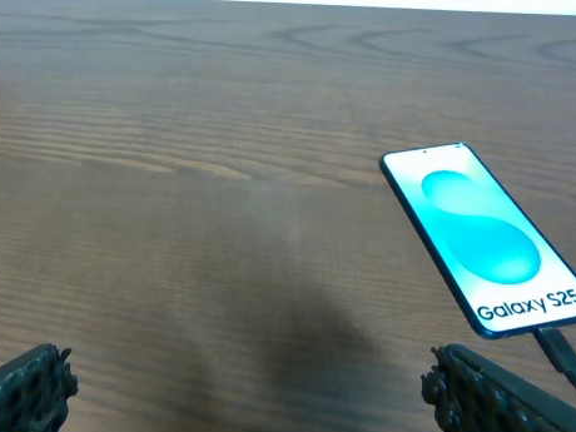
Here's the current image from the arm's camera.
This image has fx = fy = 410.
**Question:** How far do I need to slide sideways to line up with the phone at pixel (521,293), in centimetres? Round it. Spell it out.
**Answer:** Sixteen centimetres to the right.

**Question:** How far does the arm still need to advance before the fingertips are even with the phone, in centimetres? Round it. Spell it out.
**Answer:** Twelve centimetres.

